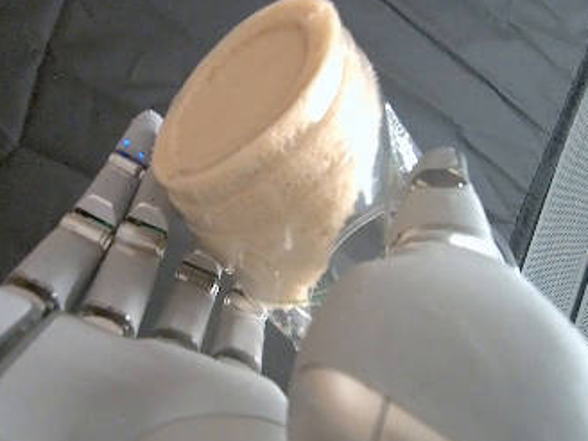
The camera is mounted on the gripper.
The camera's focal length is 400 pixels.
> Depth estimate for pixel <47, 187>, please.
about 16.2 inches
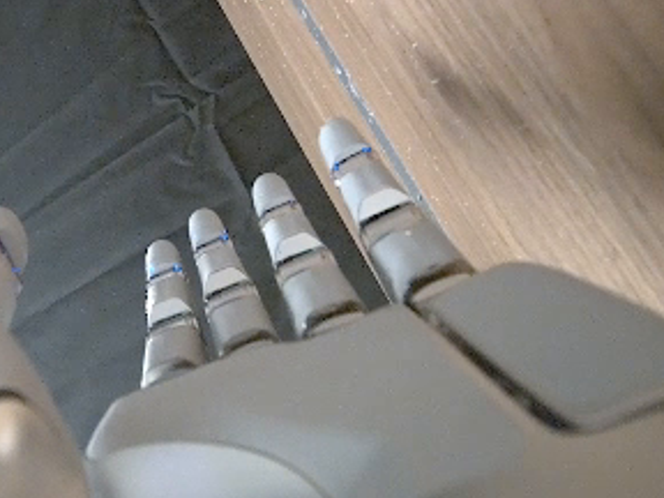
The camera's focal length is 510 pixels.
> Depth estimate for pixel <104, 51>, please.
about 22.7 inches
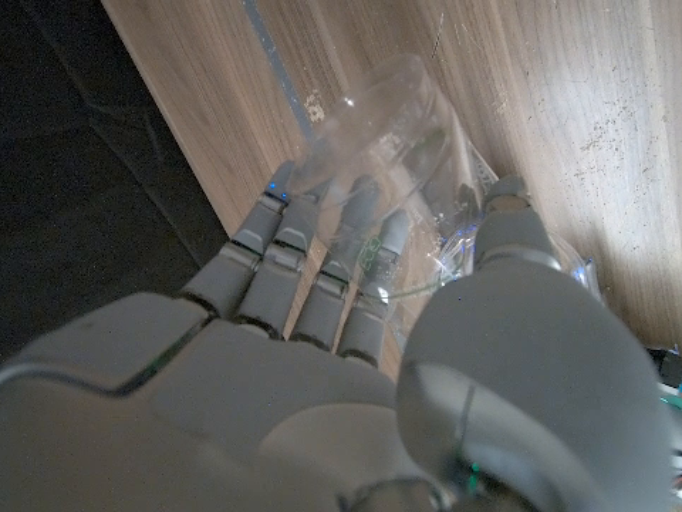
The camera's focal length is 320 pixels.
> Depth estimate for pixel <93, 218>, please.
about 18.4 inches
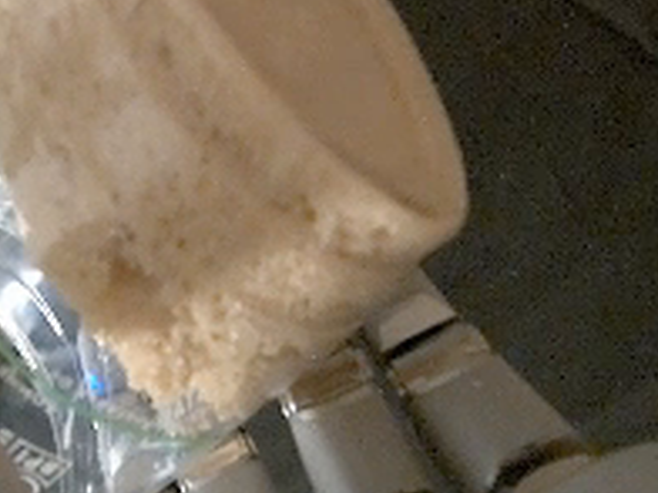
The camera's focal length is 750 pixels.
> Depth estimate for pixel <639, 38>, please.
about 25.6 inches
